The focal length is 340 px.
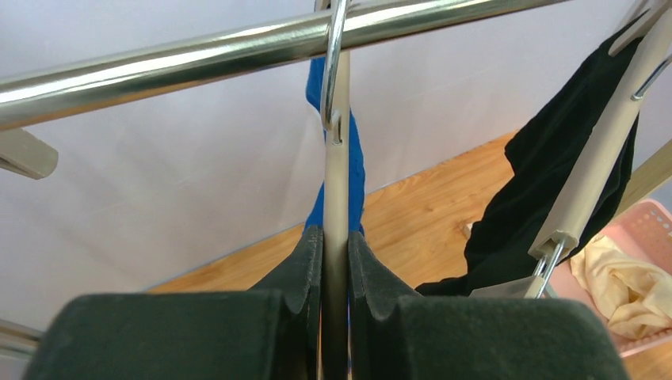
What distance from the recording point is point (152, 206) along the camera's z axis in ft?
1.507

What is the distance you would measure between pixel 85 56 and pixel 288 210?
1.251 ft

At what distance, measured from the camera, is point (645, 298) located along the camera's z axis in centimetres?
52.2

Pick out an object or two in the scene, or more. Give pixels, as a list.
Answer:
- black underwear [547,198]
- metal rail [198,55]
- pale wooden hanger [336,186]

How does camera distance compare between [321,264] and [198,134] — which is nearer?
[321,264]

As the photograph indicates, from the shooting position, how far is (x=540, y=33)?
0.573m

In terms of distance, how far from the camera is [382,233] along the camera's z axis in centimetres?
66.9

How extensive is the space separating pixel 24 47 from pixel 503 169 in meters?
0.787

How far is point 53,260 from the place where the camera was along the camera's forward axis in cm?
45.1

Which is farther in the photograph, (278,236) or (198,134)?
(278,236)

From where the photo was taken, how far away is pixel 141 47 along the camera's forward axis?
0.309 meters

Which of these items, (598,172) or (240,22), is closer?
(598,172)

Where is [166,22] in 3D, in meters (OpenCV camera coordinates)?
(-0.157, -0.154, 0.304)

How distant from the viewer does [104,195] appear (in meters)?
0.410

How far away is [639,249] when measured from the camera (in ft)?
2.131

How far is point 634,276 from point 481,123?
37.6cm

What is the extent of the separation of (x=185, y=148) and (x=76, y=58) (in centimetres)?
14.2

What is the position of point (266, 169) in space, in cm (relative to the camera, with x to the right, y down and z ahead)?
(-11.2, -3.5, 51.0)
